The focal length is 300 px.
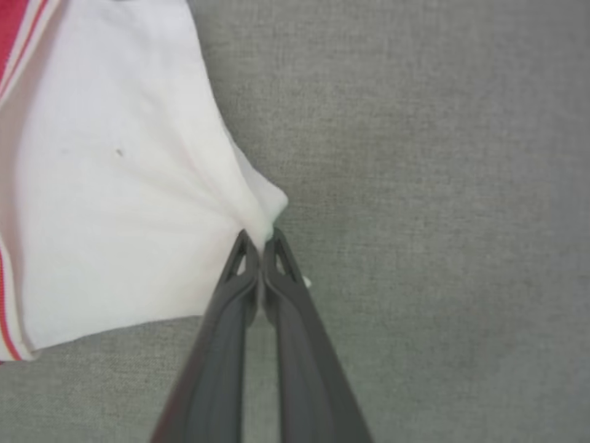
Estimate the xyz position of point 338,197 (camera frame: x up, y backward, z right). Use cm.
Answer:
(1.1, -13.6, 1.9)

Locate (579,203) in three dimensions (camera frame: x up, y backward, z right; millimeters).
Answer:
(9, -156, 136)

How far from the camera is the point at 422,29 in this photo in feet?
0.466

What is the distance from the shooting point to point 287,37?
0.132 m

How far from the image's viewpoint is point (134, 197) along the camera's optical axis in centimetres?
12.4

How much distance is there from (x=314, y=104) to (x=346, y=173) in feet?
0.109

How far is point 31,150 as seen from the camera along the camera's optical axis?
0.119m

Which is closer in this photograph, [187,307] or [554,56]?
[187,307]

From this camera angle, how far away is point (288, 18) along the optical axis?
0.436 ft

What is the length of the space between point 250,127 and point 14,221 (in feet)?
0.373

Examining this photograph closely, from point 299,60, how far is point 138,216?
0.099 metres

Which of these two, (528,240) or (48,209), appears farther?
(528,240)

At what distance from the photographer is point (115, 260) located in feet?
0.410

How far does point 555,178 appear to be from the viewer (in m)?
0.153

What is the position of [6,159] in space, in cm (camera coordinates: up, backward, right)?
(2.8, -11.6, -12.9)

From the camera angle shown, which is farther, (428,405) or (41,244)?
(428,405)

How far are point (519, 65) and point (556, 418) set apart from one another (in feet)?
0.568

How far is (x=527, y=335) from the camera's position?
153mm

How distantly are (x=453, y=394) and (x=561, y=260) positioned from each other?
0.267 feet

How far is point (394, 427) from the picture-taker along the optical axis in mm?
145

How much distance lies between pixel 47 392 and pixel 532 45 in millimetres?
280
